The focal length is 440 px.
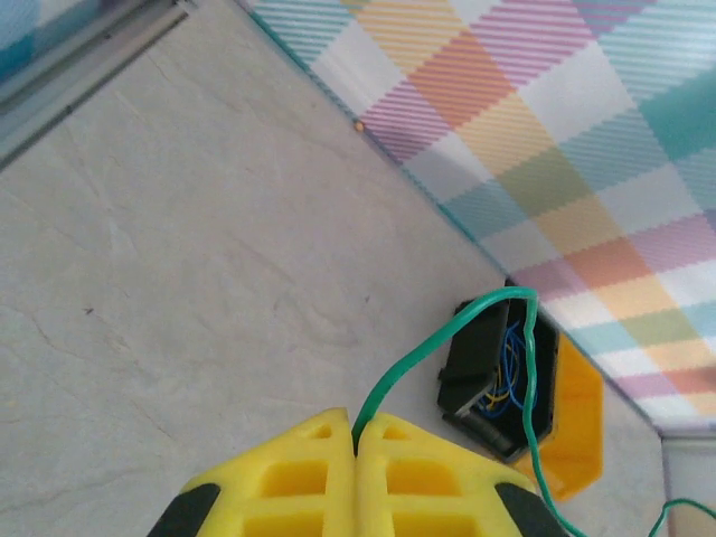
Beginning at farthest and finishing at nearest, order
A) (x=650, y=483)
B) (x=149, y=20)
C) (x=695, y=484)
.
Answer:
(x=695, y=484) > (x=650, y=483) > (x=149, y=20)

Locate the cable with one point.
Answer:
[432,338]

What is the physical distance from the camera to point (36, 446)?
0.270 m

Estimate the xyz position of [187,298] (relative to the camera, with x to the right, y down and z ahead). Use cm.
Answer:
(-13.3, 2.3, 35.6)

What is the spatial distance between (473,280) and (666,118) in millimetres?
288

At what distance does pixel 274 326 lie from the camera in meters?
0.401

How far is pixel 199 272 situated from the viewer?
14.54 inches

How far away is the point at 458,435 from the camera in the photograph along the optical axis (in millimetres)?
516

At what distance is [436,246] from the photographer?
1.936ft

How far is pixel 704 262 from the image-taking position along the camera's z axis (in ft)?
1.910

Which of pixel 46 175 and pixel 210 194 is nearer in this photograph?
pixel 46 175

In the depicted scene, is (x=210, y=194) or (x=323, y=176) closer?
(x=210, y=194)

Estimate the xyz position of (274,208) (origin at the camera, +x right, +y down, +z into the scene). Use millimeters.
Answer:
(-77, -61, 437)

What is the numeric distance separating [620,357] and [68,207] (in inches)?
34.22

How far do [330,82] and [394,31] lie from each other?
4.13 inches

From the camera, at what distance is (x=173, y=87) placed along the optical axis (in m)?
0.401

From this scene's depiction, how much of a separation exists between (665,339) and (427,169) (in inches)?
19.66

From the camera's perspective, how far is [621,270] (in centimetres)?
63.7
